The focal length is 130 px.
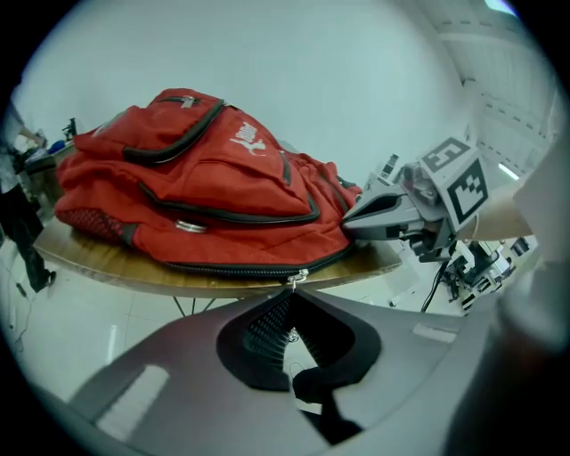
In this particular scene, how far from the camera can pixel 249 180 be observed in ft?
0.42

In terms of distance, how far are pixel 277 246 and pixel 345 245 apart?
0.306 feet

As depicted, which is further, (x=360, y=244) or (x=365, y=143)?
(x=365, y=143)

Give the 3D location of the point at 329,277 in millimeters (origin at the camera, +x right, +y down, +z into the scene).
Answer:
(49, 58, 146)

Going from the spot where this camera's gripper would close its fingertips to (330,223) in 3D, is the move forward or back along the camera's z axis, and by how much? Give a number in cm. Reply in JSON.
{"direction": "forward", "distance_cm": 7.9}

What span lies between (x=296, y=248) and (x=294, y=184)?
0.286 ft

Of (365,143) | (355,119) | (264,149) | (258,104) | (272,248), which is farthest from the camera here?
(365,143)

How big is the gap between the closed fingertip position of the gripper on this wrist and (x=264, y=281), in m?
0.03

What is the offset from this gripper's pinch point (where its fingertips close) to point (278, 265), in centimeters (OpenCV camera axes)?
(-1.6, -1.8, 1.2)

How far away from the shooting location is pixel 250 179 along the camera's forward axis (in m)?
0.13

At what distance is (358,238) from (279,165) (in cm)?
15.0

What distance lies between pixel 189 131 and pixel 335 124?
3.615 ft

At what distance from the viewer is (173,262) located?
8.6 centimetres

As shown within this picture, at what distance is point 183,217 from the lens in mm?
110

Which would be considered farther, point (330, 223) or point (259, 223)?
point (330, 223)

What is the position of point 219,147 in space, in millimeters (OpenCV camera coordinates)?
(-74, -88, 125)

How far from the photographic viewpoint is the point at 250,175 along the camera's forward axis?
0.13 metres

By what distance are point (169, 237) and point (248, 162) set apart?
104 millimetres

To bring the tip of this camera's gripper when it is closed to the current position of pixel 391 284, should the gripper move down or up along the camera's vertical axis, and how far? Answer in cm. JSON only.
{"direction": "down", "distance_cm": 60.9}

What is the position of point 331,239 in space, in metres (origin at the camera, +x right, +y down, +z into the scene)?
(0.056, 0.015, 0.164)

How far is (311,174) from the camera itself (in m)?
0.31

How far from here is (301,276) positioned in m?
0.13

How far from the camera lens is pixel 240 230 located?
0.13 metres

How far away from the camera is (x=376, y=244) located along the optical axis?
0.706ft

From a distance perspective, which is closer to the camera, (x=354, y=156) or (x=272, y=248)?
(x=272, y=248)

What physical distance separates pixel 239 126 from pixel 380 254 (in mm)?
305

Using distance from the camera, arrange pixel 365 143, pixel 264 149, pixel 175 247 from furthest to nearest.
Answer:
pixel 365 143
pixel 264 149
pixel 175 247
